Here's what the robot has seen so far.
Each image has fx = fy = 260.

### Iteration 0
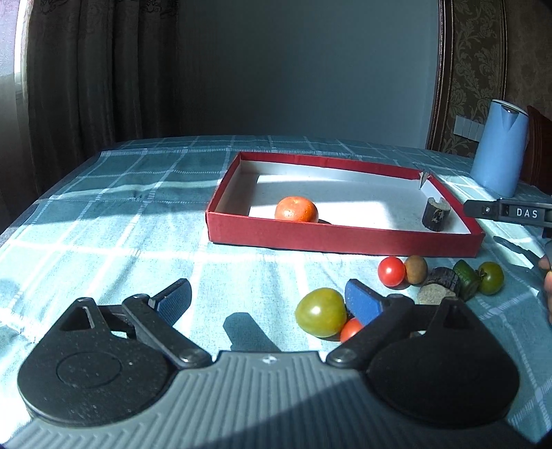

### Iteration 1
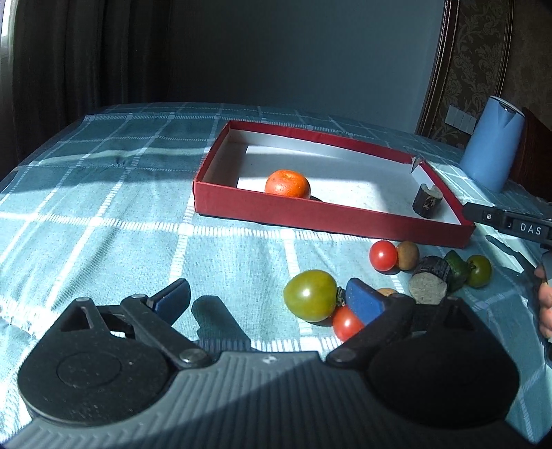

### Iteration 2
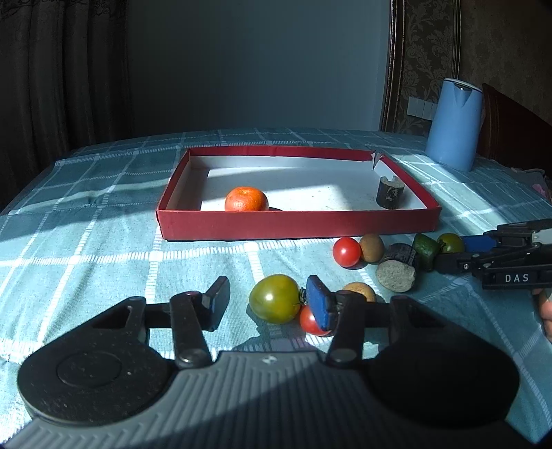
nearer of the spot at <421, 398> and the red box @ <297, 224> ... the spot at <421, 398>
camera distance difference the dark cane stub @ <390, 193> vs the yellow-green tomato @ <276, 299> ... 5.7 inches
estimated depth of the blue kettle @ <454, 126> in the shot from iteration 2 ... 19.4 inches
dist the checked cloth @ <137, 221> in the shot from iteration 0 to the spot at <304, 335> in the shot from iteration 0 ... 8.6 inches
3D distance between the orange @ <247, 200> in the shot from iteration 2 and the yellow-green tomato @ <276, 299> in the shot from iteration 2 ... 4.6 inches
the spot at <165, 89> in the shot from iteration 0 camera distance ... 42.6 inches
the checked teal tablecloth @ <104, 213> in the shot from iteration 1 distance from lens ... 8.3 inches
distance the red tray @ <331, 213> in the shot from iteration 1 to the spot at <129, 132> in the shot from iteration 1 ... 14.3 inches
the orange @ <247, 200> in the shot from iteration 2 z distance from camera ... 9.8 inches
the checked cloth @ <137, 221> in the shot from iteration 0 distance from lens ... 10.6 inches
